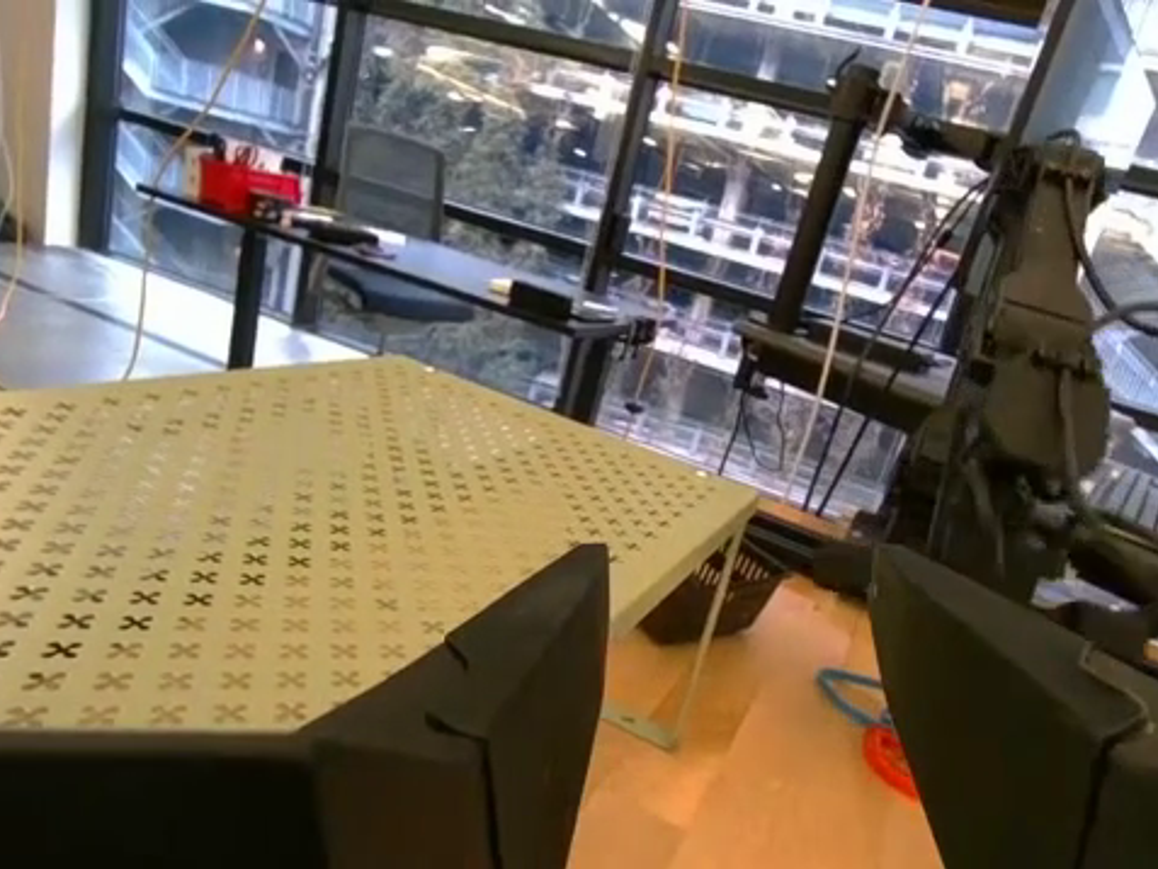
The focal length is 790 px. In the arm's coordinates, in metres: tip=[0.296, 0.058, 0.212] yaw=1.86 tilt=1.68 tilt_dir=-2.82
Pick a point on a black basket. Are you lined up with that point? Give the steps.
Black basket: pixel (676, 622)
Going straight down, the gripper lands: below the picture
Error right in the picture ≈ 0.054 m
Error up in the picture ≈ 0.395 m
Picture right, in the arm's axes = (cos(yaw), sin(yaw)) = (cos(1.86), sin(1.86)) = (-0.285, 0.958)
Picture up, in the arm's axes = (-sin(yaw), cos(yaw)) = (-0.958, -0.285)
Move = error right · picture right + error up · picture up = 0.054 · (-0.285, 0.958) + 0.395 · (-0.958, -0.285) = (-0.394, -0.061) m
Target = tip + move = (0.296, 0.058) + (-0.394, -0.061) = (-0.098, -0.003) m
Length of the move = √((-0.394)² + (-0.061)²) = 0.399 m
Lined up (within 0.02 m)? 0.399 ≥ 0.02, so no
